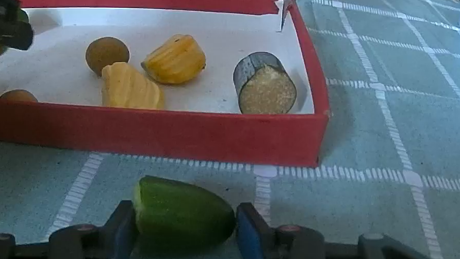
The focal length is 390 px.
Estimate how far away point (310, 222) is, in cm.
17.0
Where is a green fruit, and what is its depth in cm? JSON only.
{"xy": [181, 218], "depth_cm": 13.1}
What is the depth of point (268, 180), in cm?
19.4
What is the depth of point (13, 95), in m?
0.214
